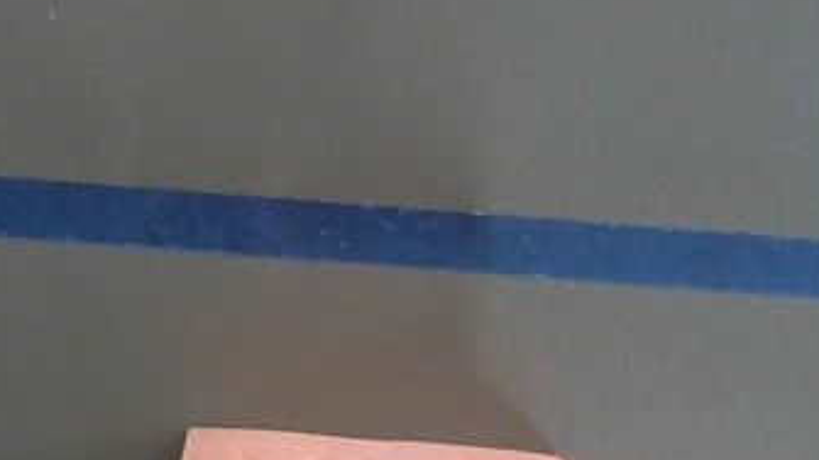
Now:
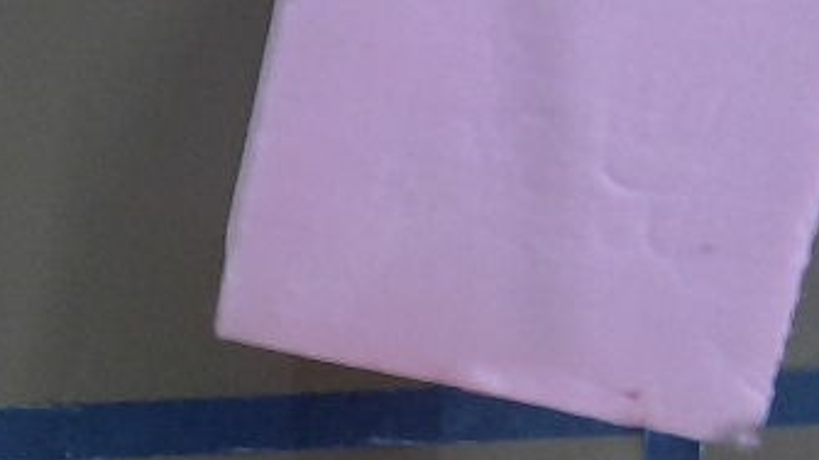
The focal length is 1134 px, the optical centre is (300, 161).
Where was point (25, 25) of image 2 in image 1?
out of view
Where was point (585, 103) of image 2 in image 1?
out of view
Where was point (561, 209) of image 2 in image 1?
out of view
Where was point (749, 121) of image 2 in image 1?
out of view
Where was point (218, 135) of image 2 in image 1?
out of view
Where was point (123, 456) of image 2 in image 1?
out of view
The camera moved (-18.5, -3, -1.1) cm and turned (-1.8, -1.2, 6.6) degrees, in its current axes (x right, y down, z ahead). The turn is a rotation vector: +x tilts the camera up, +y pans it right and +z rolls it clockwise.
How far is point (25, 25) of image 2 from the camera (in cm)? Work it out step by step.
Same point in image 1: out of view, so can't triangulate
Depth by eye ≈ 17.6 cm
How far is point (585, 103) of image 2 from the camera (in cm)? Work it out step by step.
Same point in image 1: out of view, so can't triangulate
Depth by eye ≈ 12.0 cm
